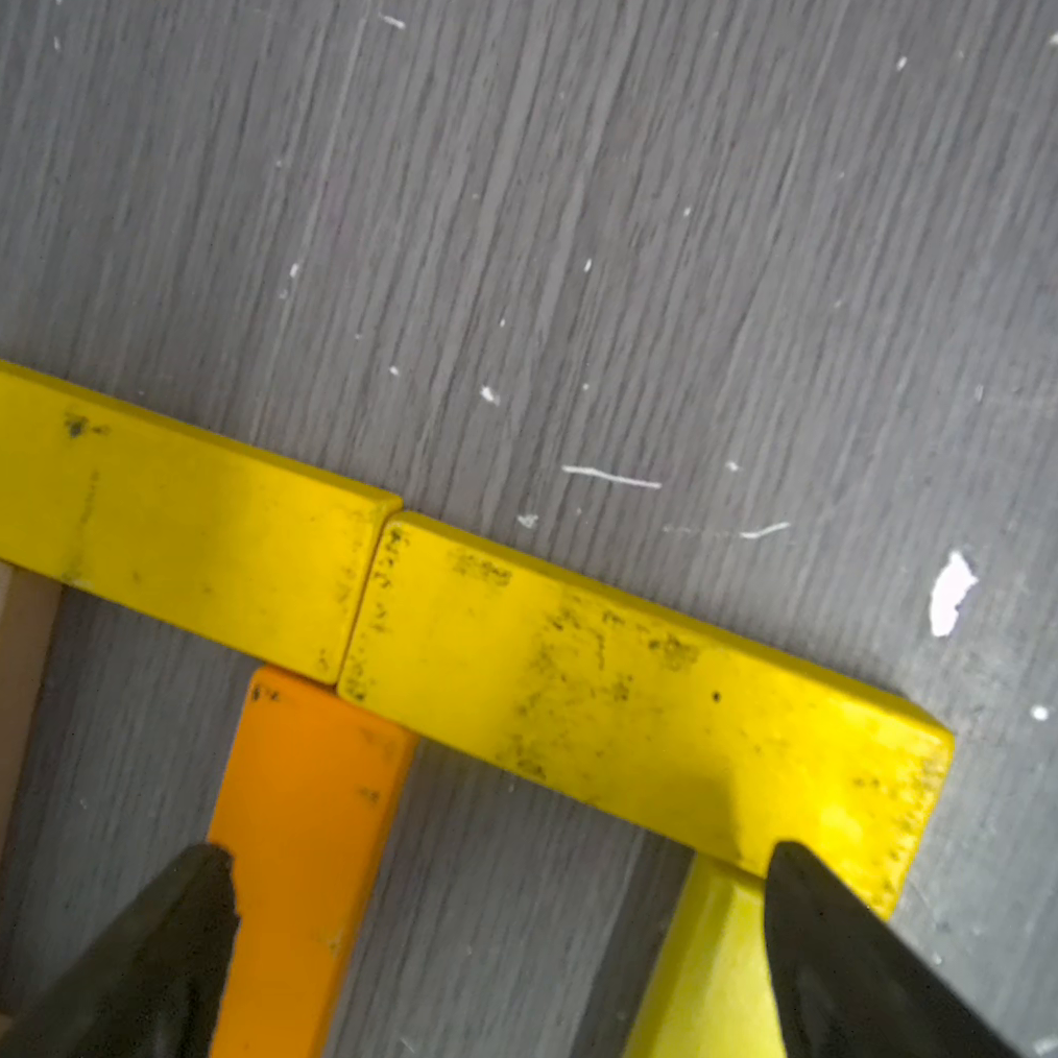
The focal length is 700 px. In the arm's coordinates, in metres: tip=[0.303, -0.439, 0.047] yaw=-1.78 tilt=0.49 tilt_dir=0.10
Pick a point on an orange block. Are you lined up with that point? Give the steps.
Orange block: pixel (303, 868)
Going straight down, the gripper lands at: (505, 796)
Offset right in the picture ≈ -0.032 m
Offset up in the picture ≈ -0.008 m
Picture right, in the arm's axes = (cos(yaw), sin(yaw)) = (cos(-1.78), sin(-1.78)) = (-0.208, -0.978)
Picture up, in the arm's axes = (-sin(yaw), cos(yaw)) = (0.978, -0.208)
Move = offset right * picture right + offset up * picture up = -0.032 * (-0.208, -0.978) + (-0.008) * (0.978, -0.208) = (-0.001, 0.033) m
Goal = tip + move = (0.303, -0.439) + (-0.001, 0.033) = (0.302, -0.406) m
Length of the move = sqrt((-0.001)^2 + 0.033^2) = 0.033 m
Lined up (within 0.02 m)? 0.033 >= 0.02, so no
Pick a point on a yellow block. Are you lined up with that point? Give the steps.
Yellow block: pixel (631, 701)
Going straight down, the gripper lands at: (505, 796)
Offset right in the picture ≈ 0.021 m
Offset up in the picture ≈ 0.021 m
Picture right, in the arm's axes = (cos(yaw), sin(yaw)) = (cos(-1.78), sin(-1.78)) = (-0.208, -0.978)
Picture up, in the arm's axes = (-sin(yaw), cos(yaw)) = (0.978, -0.208)
Move = offset right * picture right + offset up * picture up = 0.021 * (-0.208, -0.978) + 0.021 * (0.978, -0.208) = (0.016, -0.025) m
Goal = tip + move = (0.303, -0.439) + (0.016, -0.025) = (0.319, -0.464) m
Length of the move = sqrt(0.016^2 + (-0.025)^2) = 0.030 m
Lined up (within 0.02 m)? 0.030 >= 0.02, so no
